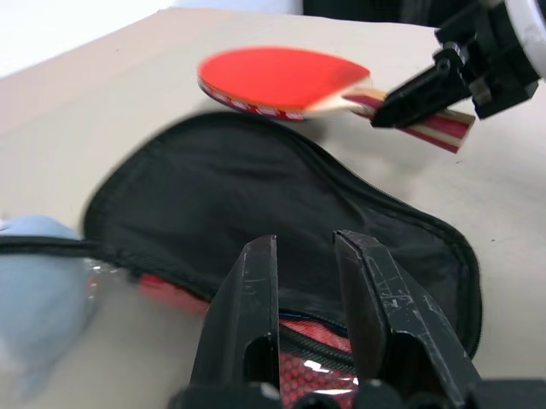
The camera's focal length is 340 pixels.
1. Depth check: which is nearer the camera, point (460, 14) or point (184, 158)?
Point (460, 14)
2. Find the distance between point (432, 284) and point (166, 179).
21.6 centimeters
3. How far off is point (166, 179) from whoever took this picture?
28.5 centimeters
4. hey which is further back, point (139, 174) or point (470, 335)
Point (139, 174)
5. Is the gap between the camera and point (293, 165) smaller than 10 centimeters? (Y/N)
N
